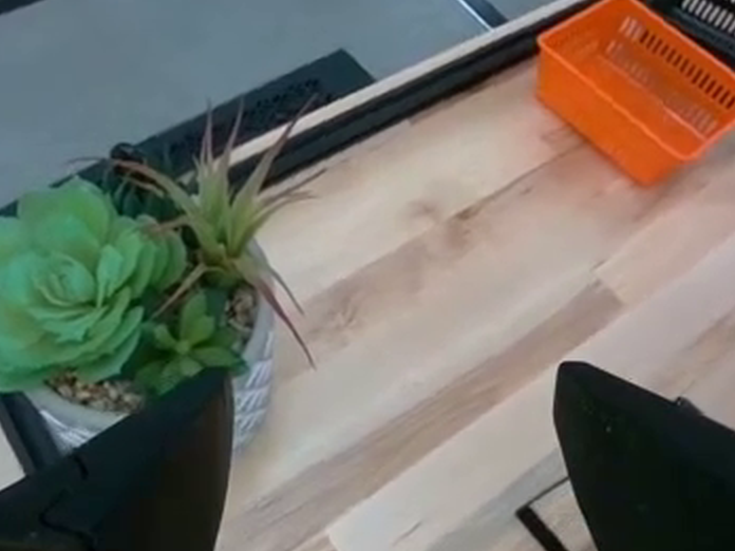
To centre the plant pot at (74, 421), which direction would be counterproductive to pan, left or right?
Right.
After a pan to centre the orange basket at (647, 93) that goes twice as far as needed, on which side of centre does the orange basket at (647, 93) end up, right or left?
Left.
